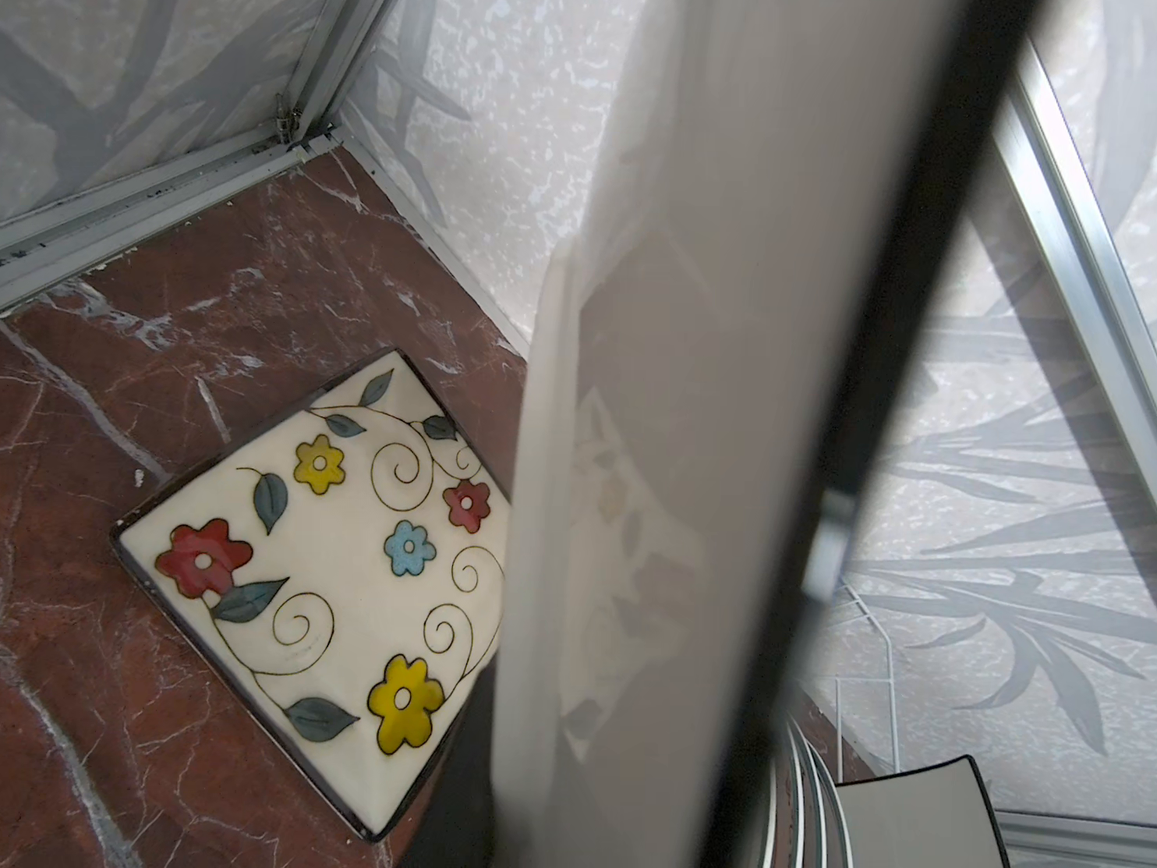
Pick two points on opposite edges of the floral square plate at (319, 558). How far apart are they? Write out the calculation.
Actual span: about 20.9 cm
Edges: (235, 691), (495, 483)
Span in the image = sqrt((495 - 235)^2 + (691 - 483)^2) = 333 px
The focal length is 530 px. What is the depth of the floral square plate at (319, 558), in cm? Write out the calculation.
Distance from the camera = focal length * actual span / span in the image = 530 * 20.9 / 333 = 33.3 cm
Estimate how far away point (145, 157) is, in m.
0.376
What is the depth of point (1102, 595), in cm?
49.9
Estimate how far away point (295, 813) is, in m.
0.280
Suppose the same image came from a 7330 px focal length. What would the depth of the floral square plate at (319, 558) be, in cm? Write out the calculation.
Distance from the camera = focal length * actual span / span in the image = 7330 * 20.9 / 333 = 460.1 cm
